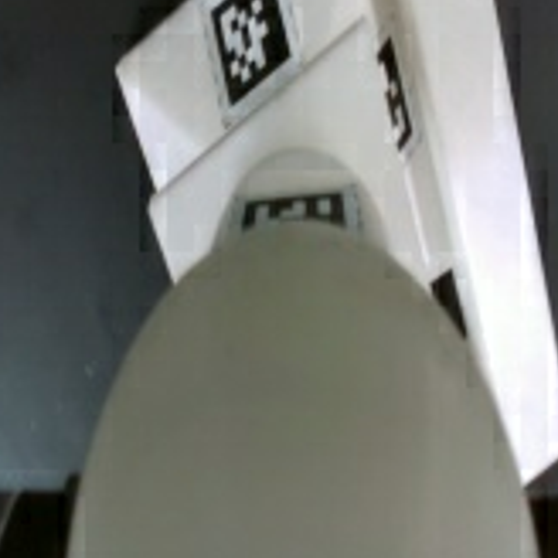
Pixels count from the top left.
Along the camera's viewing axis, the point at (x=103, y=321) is 20.2 centimetres out.
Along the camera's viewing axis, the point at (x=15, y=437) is 21.1 centimetres out.
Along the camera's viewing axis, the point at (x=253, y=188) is 11.7 centimetres out.
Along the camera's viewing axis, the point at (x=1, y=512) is 8.5 centimetres out.
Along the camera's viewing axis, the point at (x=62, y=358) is 20.4 centimetres out.
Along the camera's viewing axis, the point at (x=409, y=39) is 16.3 centimetres out.
